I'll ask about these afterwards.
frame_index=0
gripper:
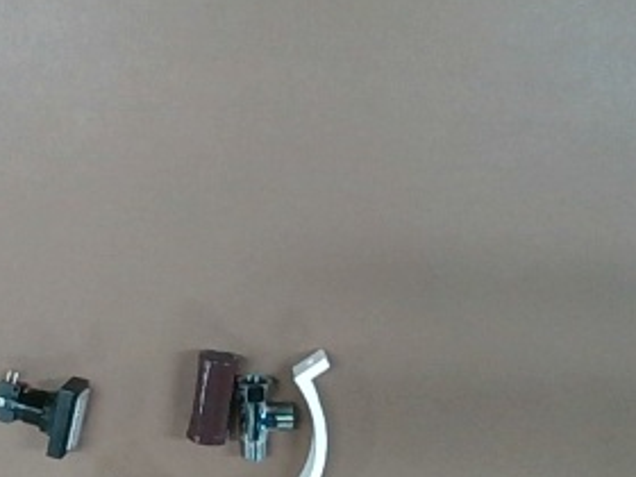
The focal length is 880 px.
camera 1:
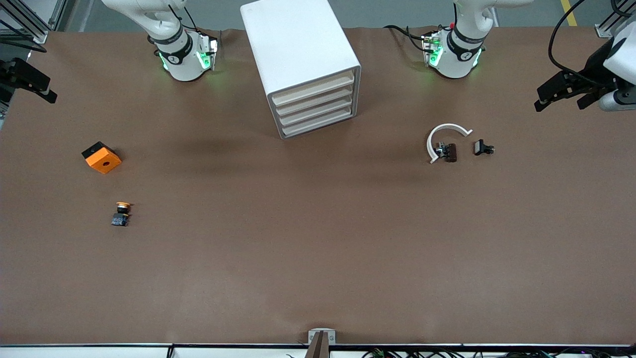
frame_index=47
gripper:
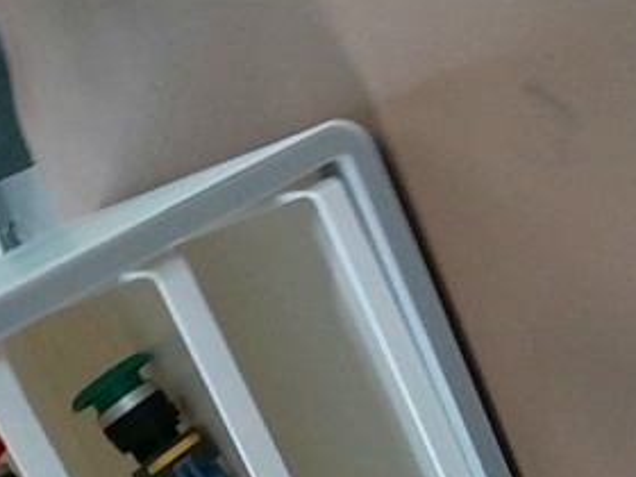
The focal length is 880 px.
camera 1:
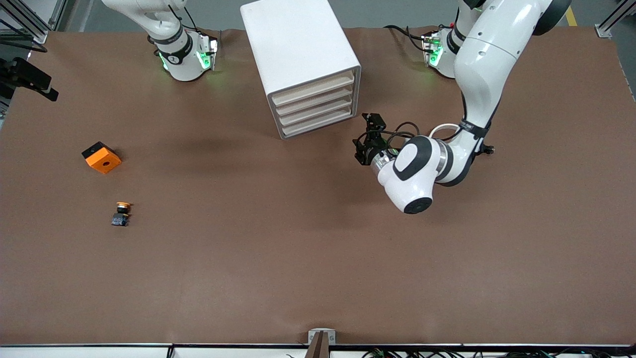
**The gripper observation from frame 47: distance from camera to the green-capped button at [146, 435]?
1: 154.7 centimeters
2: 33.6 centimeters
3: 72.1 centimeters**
2

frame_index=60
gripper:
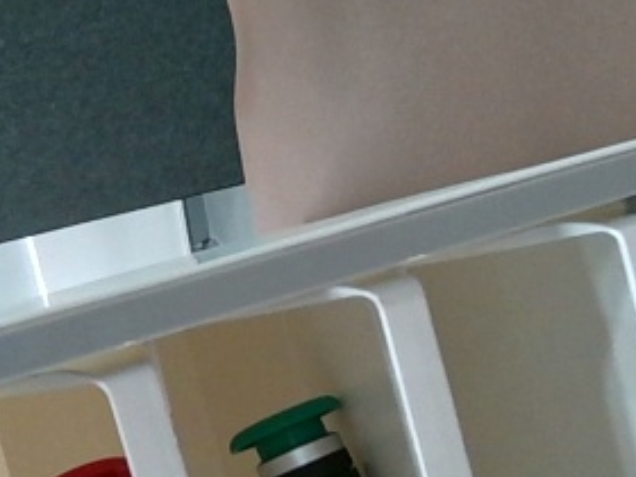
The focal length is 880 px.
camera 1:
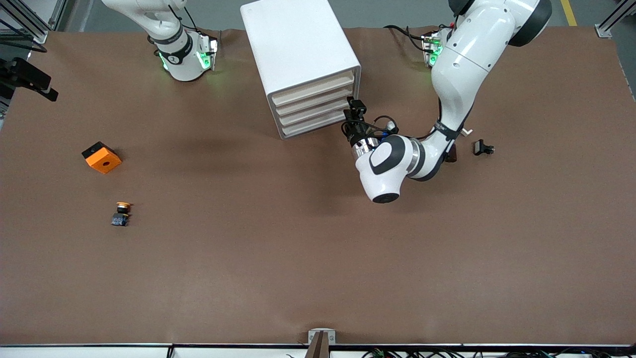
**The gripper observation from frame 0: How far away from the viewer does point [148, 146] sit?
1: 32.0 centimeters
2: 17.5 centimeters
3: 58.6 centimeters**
3

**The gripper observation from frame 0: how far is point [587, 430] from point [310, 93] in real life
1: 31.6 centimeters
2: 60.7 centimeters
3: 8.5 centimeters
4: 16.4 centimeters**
1

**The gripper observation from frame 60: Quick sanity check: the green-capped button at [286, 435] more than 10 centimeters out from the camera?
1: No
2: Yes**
2

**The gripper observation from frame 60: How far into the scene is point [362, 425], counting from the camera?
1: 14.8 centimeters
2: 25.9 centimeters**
2

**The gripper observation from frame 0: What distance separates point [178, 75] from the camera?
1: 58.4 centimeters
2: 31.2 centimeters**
1

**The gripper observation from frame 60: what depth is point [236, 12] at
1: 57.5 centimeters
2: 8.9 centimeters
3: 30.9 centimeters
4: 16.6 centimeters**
1

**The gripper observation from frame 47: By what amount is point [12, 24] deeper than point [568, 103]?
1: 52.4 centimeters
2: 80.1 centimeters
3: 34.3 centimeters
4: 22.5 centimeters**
3

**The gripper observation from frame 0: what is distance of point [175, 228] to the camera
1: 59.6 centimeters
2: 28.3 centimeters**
1

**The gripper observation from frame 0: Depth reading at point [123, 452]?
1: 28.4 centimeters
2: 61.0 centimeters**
2

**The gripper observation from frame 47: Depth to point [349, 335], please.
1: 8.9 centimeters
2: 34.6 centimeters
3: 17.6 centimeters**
2

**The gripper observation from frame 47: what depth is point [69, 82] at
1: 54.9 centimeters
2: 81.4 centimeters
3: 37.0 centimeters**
1

